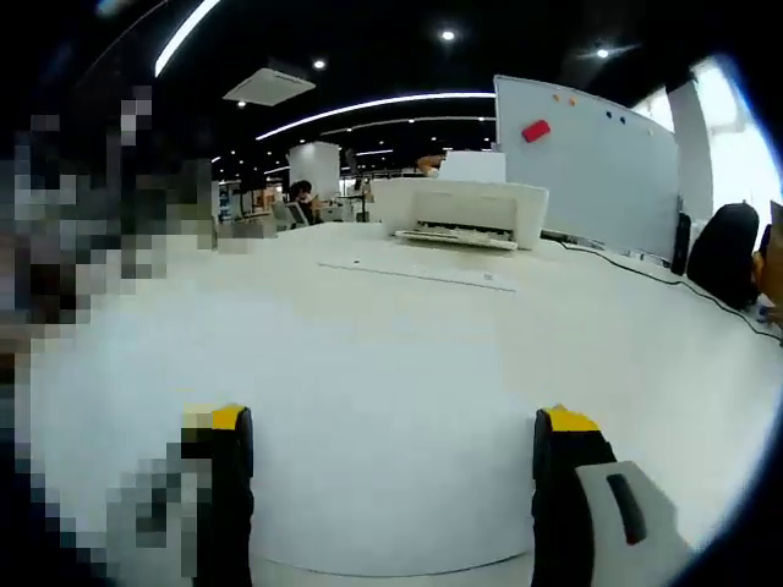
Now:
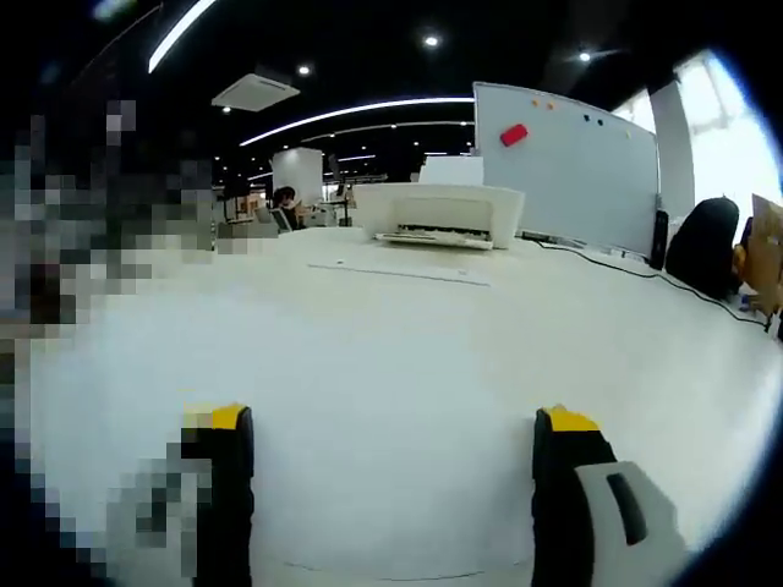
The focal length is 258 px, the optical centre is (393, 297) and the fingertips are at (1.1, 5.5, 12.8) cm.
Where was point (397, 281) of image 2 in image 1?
[416, 284]
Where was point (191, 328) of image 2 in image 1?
[193, 332]
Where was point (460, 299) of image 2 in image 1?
[477, 301]
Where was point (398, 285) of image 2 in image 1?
[418, 288]
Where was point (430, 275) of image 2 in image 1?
[448, 277]
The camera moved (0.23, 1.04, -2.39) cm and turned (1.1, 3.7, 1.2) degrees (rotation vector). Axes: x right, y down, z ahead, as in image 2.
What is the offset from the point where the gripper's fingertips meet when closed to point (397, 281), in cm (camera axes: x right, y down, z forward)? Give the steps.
Match in image 1: (416, 284)
Lens distortion: small
Corrected for the turn = (416, 284) rotated by (-1.1, -3.7, -1.2) degrees = (399, 289)
Parallax in y = 289 − 281 = 8 px, too small to triangulate
Depth ≈ 32.6 cm
Right of the camera = (x − centre x) × depth / focal length = (397 − 393) × 32.6 / 258 = 0.5 cm
Down from the camera = (y − centre y) × depth / focal length = (281 − 297) × 32.6 / 258 = -2.0 cm
From the fingertips = (right, down, depth) − fingertips = (0.5, -2.0, 32.6) − (1.1, 5.5, 12.8) = (-0.6, -7.5, 19.8) cm
Would closing now pinch that exact spot? no
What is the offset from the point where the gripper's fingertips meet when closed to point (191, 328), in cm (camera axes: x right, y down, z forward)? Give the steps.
Match in image 1: (193, 332)
Lens distortion: significant, but it mostly cancels in the depth
Corrected for the turn = (193, 332) rotated by (-1.1, -3.7, -1.2) degrees = (165, 344)
Parallax in x = 165 − 191 = -26 px
Pixels from centre = 165 − 393 = -228 px
Depth = (focal length × move right − pixels from centre × move ahead) / parallax = (258 × 0.23 − (-228) × (-2.39)) / (-26) = (59.34 − 544.92) / (-26) = -485.58 / (-26) = 18.7 cm
Right of the camera ≈ -19.0 cm
Down from the camera ≈ 2.9 cm
From the fingertips = (right, down, depth) − fingertips = (-19.0, 2.9, 18.7) − (1.1, 5.5, 12.8) = (-20.1, -2.6, 5.9) cm
Would closing now pinch that exact spot? no
